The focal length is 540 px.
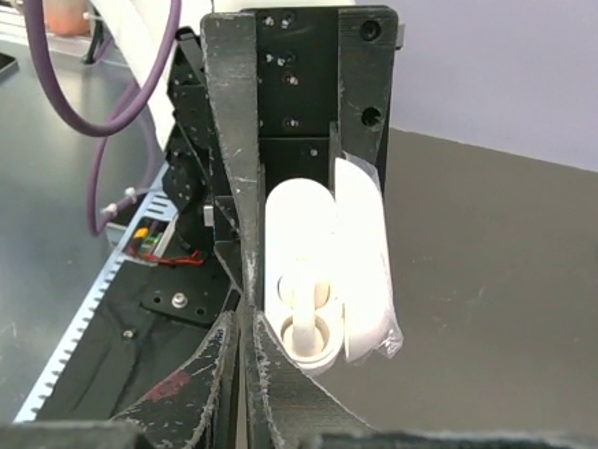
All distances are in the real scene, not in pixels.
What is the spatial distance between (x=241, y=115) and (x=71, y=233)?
0.37 m

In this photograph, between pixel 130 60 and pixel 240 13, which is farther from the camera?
pixel 130 60

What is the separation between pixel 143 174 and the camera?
58.1cm

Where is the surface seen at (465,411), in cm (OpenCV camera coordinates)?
(13.6, 15.2, 43.9)

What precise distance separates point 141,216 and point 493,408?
36.9 centimetres

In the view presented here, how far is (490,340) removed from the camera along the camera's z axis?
49.2 cm

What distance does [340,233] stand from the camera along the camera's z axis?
0.17m

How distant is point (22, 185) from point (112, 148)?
0.354 feet

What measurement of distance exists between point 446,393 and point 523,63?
1.356 feet

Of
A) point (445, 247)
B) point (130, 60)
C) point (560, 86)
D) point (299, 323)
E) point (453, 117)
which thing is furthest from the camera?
point (453, 117)

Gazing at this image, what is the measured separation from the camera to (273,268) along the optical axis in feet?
0.55

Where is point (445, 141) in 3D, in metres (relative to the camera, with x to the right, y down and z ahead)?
(0.181, -0.102, 0.689)

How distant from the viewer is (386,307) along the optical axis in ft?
0.49

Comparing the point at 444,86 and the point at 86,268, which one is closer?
the point at 86,268

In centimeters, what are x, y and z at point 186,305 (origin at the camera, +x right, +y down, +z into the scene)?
(-9.9, 7.1, 46.2)

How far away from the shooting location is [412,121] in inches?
29.04

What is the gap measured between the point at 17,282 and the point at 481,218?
0.47m

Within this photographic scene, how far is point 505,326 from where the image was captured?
504 mm

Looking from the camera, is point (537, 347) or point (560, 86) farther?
point (560, 86)

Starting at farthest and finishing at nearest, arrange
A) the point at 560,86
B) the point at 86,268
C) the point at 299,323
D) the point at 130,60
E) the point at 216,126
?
the point at 560,86, the point at 86,268, the point at 130,60, the point at 216,126, the point at 299,323

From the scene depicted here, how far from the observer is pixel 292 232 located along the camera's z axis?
17.5cm

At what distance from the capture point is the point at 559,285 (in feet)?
1.79

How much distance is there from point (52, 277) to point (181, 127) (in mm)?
201
